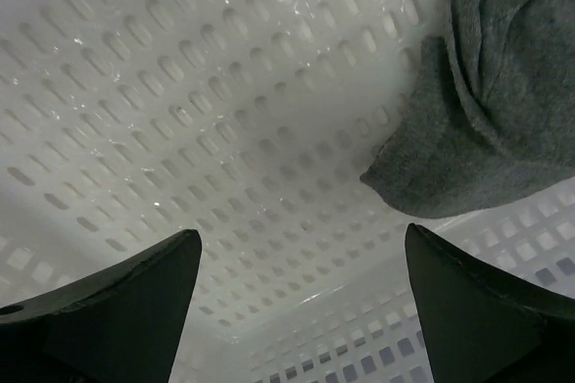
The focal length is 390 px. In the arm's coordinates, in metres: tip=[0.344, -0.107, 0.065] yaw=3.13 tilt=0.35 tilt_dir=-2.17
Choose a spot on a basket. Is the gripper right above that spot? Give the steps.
Basket: at (196, 94)
Where the gripper would land: (287, 179)
Offset right in the image ≈ -0.034 m
Offset up in the image ≈ 0.045 m
Image right, in the arm's axes = (cos(yaw), sin(yaw)) = (cos(3.13), sin(3.13)) = (-1.000, 0.012)
Image up, in the arm's axes = (-sin(yaw), cos(yaw)) = (-0.012, -1.000)
Move = offset right · image right + offset up · image up = -0.034 · (-1.000, 0.012) + 0.045 · (-0.012, -1.000) = (0.033, -0.045) m
New position = tip + move = (0.344, -0.107) + (0.033, -0.045) = (0.377, -0.152) m
Distance to move = √(0.033² + (-0.045)²) = 0.056 m
Lined up (within 0.02 m)? 0.056 ≥ 0.02, so no
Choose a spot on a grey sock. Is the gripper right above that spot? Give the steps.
Grey sock: at (509, 83)
Where the gripper would land: (287, 179)
Offset right in the image ≈ 0.072 m
Offset up in the image ≈ 0.054 m
Image right, in the arm's axes = (cos(yaw), sin(yaw)) = (cos(3.13), sin(3.13)) = (-1.000, 0.012)
Image up, in the arm's axes = (-sin(yaw), cos(yaw)) = (-0.012, -1.000)
Move = offset right · image right + offset up · image up = 0.072 · (-1.000, 0.012) + 0.054 · (-0.012, -1.000) = (-0.073, -0.053) m
New position = tip + move = (0.344, -0.107) + (-0.073, -0.053) = (0.271, -0.160) m
Distance to move = √((-0.073)² + (-0.053)²) = 0.090 m
Lined up (within 0.02 m)? 0.090 ≥ 0.02, so no
